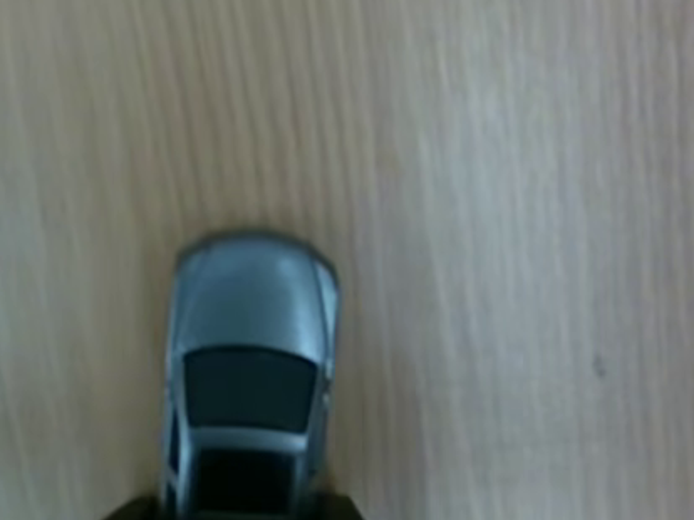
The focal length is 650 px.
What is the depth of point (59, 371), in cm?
10.5
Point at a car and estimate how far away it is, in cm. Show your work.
Pixel: (253, 297)
Endpoints: (165, 428), (323, 438)
Apparent span = sqrt((323 - 165)^2 + (438 - 428)^2) = 158 px
Actual span ≈ 2.4 cm
Distance from the camera = focal length * actual span / apparent span = 650 * 2.4 / 158 = 9.9 cm
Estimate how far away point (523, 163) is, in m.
0.105
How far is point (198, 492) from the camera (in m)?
0.100
